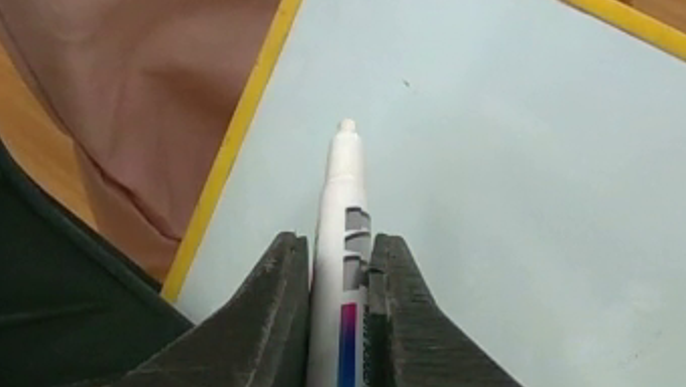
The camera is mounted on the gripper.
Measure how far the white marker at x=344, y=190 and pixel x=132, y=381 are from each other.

around 7.7 centimeters

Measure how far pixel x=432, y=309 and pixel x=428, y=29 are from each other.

around 13.6 centimeters

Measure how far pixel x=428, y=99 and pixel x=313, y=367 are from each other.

around 12.6 centimeters

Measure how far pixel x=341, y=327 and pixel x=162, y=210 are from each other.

around 25.0 centimeters

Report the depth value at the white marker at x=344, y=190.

around 15.9 centimeters

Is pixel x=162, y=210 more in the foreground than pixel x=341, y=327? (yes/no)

no

